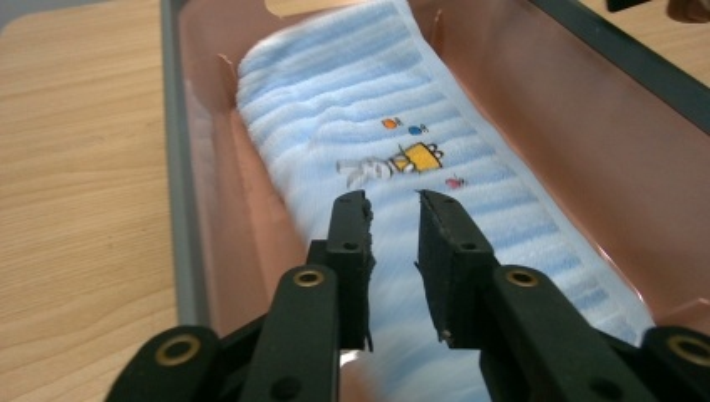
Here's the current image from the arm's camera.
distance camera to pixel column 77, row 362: 16.5 centimeters
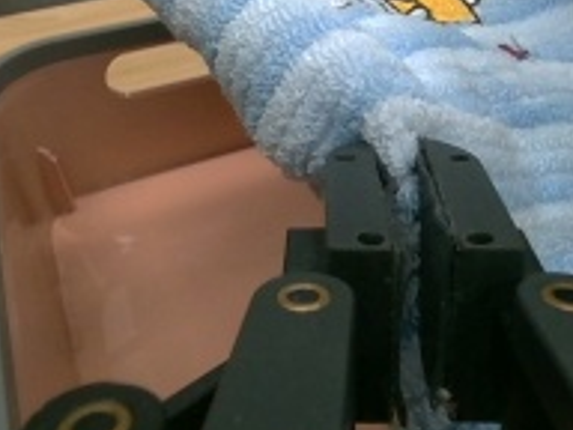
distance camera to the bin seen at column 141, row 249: 31.6 centimeters
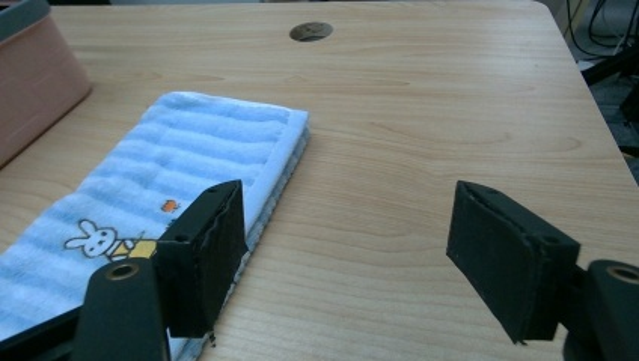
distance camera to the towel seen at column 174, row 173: 21.1 centimeters
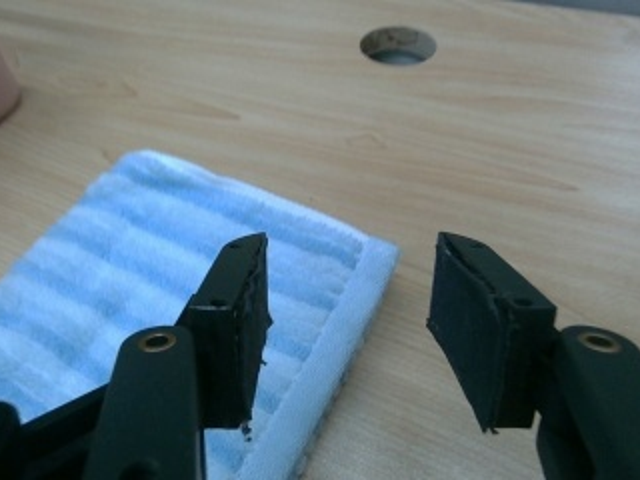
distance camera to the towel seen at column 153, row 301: 15.2 centimeters
